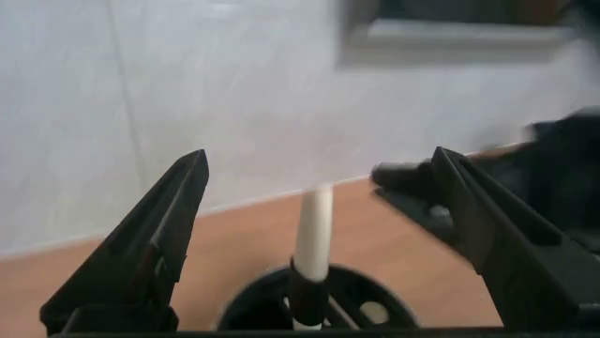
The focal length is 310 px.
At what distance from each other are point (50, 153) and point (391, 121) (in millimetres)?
787

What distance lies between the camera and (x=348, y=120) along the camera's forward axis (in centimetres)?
79.4

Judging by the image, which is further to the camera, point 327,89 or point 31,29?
point 327,89

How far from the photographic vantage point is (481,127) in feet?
3.534

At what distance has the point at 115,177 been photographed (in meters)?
0.573

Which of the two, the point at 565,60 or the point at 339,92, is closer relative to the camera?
the point at 339,92

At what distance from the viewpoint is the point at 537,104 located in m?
1.127

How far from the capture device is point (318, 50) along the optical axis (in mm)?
667

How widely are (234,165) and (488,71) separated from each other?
82.3 cm

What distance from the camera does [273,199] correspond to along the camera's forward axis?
0.740 m

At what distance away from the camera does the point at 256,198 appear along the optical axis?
74.4cm

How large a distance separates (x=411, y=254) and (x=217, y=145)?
18.01 inches

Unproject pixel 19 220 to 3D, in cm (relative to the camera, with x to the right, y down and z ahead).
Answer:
(-49.4, 8.3, 52.4)

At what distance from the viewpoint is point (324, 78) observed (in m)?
0.706

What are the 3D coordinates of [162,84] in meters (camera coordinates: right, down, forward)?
(-0.248, -0.160, 0.544)

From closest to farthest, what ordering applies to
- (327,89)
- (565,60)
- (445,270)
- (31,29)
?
(31,29), (445,270), (327,89), (565,60)

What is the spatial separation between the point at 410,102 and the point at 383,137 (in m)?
0.125

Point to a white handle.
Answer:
(314, 235)
